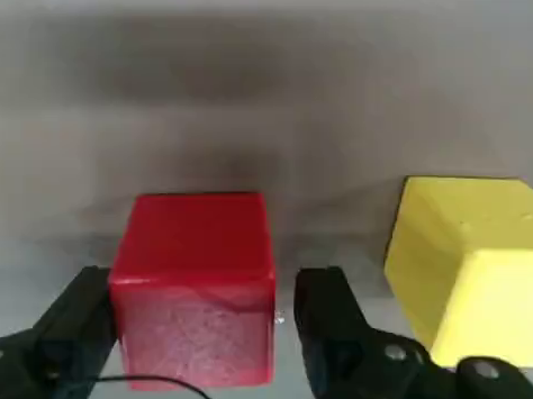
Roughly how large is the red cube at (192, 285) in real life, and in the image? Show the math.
Real size ≈ 6.2 cm
Edge pixels: (192, 195), (192, 382)
Size in pixels = 382 - 195 = 187 px
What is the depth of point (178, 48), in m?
0.146
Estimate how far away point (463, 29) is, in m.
0.149
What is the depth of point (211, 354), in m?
0.130
